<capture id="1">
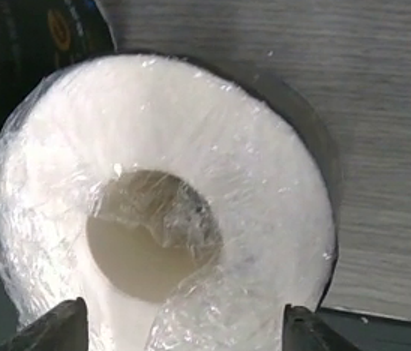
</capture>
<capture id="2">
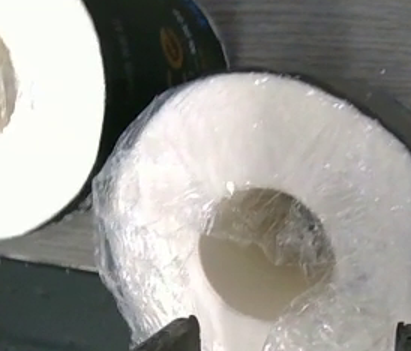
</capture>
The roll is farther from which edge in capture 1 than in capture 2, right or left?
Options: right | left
right
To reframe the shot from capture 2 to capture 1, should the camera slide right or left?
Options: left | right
right
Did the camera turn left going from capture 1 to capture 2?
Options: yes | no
yes
